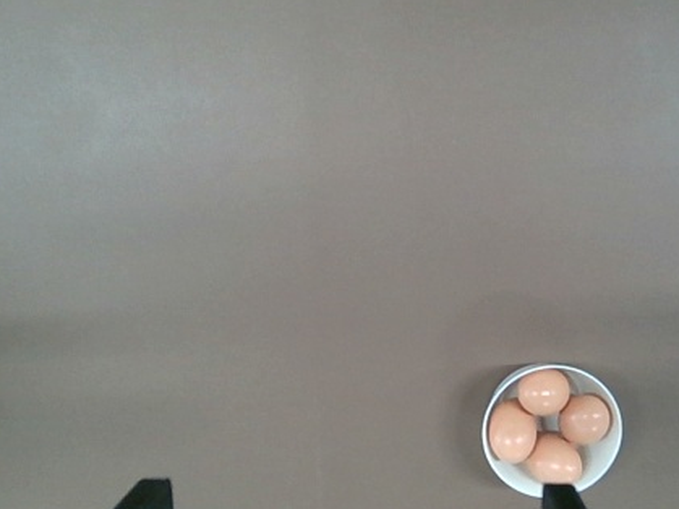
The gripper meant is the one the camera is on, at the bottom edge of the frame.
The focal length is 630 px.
Suppose you drive the end effector forward by 0.2 meters. Would you still come up short of the bowl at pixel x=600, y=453? yep
Suppose you drive the end effector forward by 0.1 meters. Would you still come up short of the brown egg at pixel x=553, y=464? yep
The brown egg at pixel x=553, y=464 sideways from the fingers: how far in metres? 0.138 meters right
Would a move to the left bring the gripper in line with the bowl? nope
